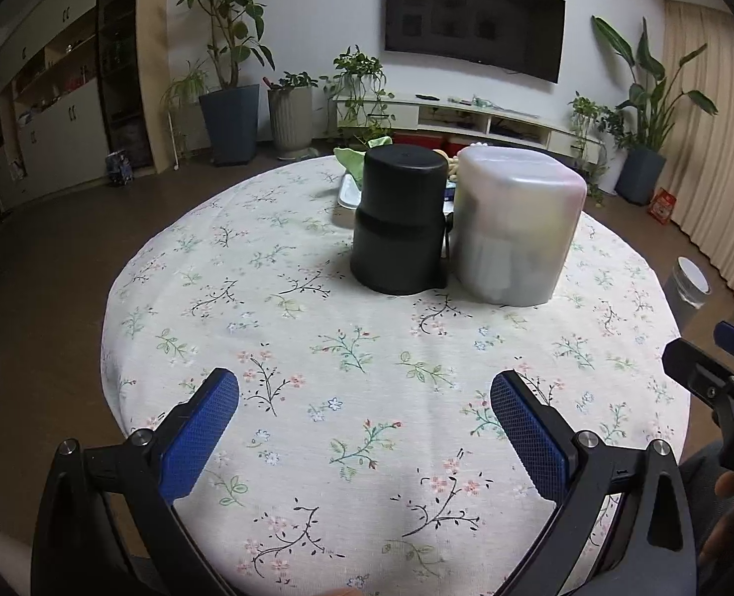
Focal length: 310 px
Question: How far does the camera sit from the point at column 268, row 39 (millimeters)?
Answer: 1431 mm

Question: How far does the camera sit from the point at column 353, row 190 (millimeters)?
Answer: 386 mm

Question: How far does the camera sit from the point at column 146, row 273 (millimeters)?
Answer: 275 mm

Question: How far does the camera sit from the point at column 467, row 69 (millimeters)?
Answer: 1638 mm

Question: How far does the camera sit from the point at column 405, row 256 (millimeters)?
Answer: 247 mm

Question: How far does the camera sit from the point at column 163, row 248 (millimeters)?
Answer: 310 mm

